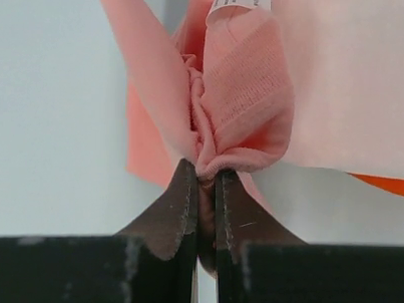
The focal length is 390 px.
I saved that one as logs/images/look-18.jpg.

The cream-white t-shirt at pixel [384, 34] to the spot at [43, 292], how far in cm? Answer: 27.9
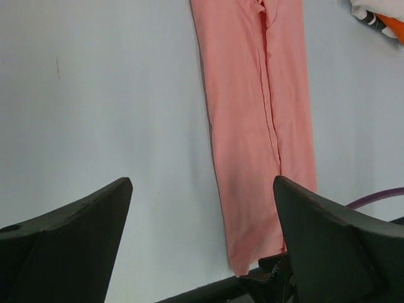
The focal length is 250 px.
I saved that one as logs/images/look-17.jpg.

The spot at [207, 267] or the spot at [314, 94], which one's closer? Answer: spot at [207, 267]
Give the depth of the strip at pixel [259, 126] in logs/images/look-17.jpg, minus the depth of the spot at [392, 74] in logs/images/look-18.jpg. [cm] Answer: 14.2
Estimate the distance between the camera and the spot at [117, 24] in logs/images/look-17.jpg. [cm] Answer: 30.6
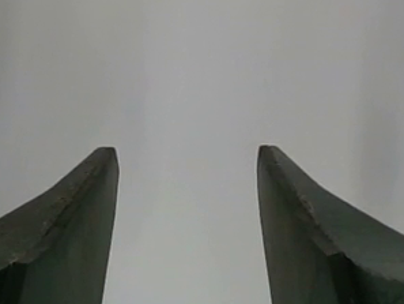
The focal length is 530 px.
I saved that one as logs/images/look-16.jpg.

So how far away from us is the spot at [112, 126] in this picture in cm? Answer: 34.4
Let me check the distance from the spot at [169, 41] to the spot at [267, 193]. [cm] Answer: 23.2
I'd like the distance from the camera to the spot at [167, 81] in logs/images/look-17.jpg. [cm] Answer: 33.9
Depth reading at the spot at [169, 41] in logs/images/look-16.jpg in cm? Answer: 34.9
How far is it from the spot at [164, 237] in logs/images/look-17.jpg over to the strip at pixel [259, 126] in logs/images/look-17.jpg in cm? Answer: 22.7
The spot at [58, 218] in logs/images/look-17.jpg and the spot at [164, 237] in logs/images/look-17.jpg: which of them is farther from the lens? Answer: spot at [164, 237] in logs/images/look-17.jpg
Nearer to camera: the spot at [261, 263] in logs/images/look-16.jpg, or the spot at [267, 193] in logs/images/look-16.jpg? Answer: spot at [267, 193] in logs/images/look-16.jpg
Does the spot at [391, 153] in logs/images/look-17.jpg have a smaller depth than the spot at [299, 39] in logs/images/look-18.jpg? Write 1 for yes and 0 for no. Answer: 0
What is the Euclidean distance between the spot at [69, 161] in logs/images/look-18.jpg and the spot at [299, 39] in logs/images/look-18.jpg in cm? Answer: 24.9
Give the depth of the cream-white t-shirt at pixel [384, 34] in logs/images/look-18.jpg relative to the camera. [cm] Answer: 26.2
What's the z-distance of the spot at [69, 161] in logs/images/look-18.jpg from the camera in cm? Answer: 39.3
